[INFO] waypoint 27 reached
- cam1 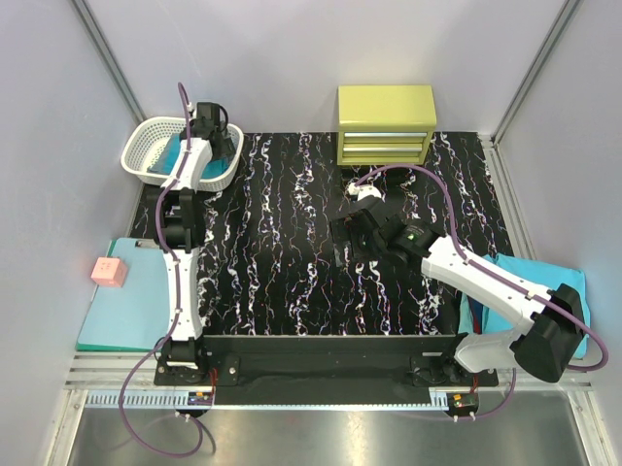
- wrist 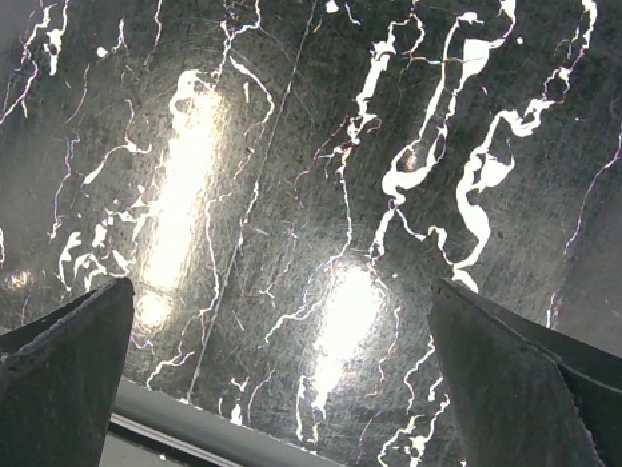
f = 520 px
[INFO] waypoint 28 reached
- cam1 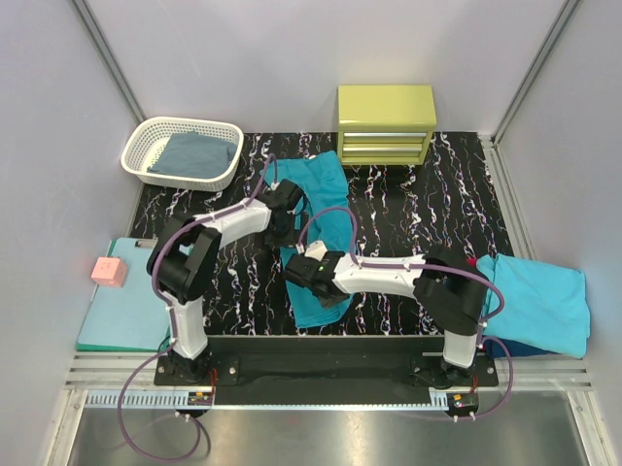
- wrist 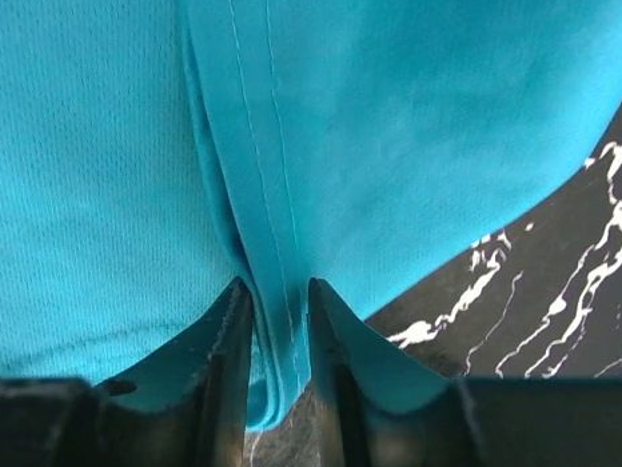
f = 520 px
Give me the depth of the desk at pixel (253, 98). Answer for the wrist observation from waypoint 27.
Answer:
11.5 inches
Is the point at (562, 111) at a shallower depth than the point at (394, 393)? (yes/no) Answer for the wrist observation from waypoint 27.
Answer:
yes
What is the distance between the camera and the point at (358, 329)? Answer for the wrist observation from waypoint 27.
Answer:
12.3 inches
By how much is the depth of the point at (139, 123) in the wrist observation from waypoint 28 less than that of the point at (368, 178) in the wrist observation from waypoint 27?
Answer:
7.0 inches
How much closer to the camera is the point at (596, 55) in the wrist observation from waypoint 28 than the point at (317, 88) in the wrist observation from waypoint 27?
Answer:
6.2 inches
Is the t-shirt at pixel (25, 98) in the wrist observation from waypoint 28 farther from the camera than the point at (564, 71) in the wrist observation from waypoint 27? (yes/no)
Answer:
no
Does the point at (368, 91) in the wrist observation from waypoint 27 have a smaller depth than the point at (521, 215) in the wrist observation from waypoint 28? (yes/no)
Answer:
no
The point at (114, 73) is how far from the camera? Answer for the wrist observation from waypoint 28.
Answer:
4.3 inches
